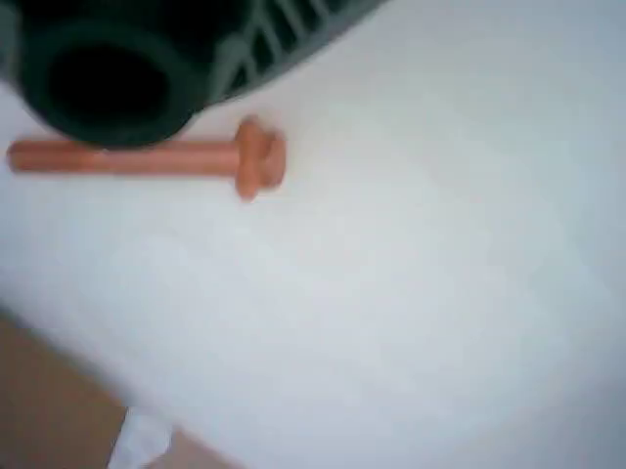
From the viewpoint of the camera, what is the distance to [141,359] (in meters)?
0.21

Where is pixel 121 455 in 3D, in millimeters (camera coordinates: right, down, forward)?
(-80, 98, 191)

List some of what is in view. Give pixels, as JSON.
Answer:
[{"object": "sleeve", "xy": [99, 83]}]

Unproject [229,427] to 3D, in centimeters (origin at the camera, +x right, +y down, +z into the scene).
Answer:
(-3.7, 9.6, 21.4)

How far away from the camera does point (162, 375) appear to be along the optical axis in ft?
0.71

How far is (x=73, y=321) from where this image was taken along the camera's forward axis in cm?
22.0

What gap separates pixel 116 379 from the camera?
21.6 centimetres

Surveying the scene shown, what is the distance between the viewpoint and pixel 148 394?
214mm

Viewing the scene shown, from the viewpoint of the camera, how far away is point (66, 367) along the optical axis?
0.21 m

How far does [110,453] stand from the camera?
0.624ft

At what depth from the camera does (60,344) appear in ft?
0.72
